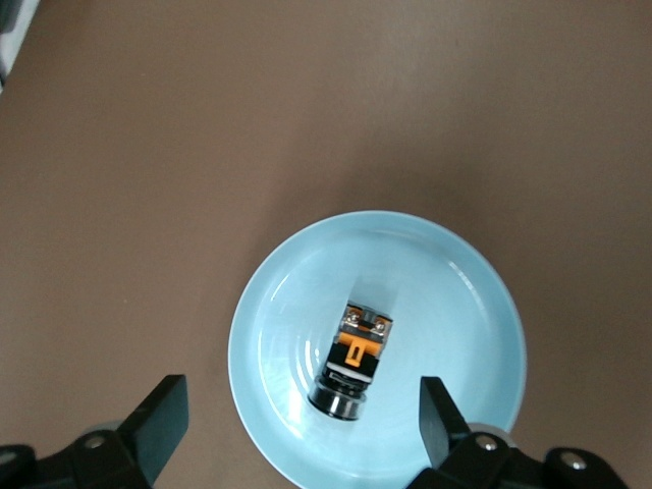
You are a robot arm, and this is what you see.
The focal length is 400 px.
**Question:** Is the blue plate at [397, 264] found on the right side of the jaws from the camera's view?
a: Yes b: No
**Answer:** a: Yes

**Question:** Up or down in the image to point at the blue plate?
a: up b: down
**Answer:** a: up

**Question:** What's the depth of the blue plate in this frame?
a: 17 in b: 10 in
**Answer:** b: 10 in

